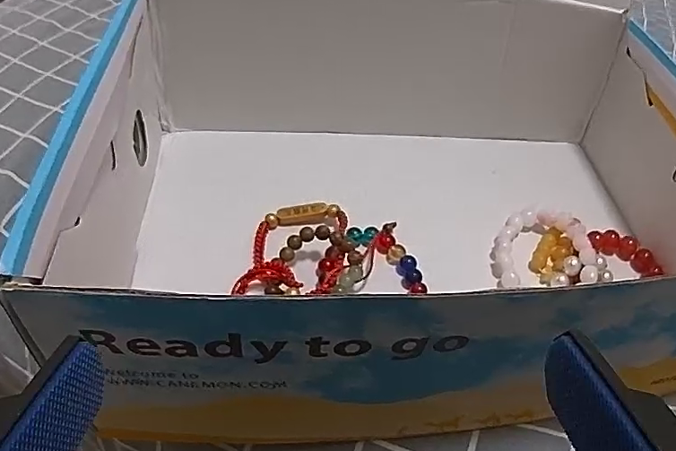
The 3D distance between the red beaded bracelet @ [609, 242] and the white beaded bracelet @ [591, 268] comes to 5 cm.
